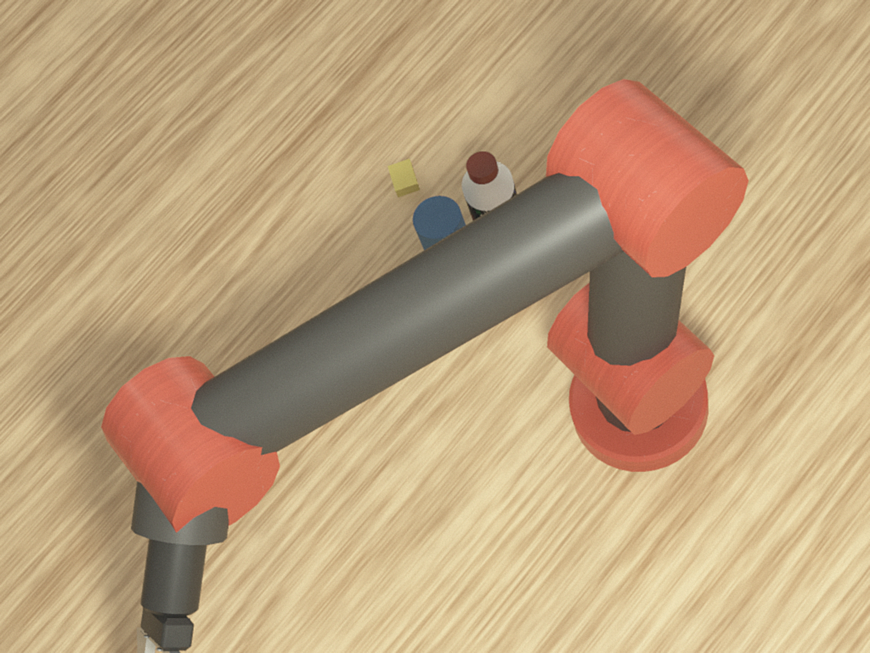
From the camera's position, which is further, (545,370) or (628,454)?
(545,370)

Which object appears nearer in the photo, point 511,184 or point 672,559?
point 672,559

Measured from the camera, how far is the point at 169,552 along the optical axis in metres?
1.084

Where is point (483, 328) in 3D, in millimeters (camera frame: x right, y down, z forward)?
(35, 2, 1028)

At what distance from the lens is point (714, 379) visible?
132.5 cm

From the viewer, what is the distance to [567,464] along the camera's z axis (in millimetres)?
1317

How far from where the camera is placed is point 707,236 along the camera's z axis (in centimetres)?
100.6

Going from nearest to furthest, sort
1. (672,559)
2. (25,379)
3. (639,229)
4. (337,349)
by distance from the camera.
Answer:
1. (639,229)
2. (337,349)
3. (672,559)
4. (25,379)

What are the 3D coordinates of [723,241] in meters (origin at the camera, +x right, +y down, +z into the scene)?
(0.287, -0.084, 1.385)

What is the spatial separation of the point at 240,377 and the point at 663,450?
420mm

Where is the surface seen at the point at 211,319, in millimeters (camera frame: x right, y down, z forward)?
(-235, -8, 1465)

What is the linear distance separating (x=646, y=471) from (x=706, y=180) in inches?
16.72

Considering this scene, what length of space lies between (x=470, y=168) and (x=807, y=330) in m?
0.358

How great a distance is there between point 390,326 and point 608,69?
599 mm

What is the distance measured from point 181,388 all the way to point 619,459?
42.2 centimetres

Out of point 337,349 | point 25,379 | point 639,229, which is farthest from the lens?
point 25,379

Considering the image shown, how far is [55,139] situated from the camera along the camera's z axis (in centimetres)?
161.3

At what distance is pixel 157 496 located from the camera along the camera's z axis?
41.80 inches

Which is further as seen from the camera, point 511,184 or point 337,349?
point 511,184

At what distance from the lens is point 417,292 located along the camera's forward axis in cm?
101.2

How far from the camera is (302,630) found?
1.298 meters

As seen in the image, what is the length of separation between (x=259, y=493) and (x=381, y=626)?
241mm

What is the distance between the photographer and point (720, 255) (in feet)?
4.526
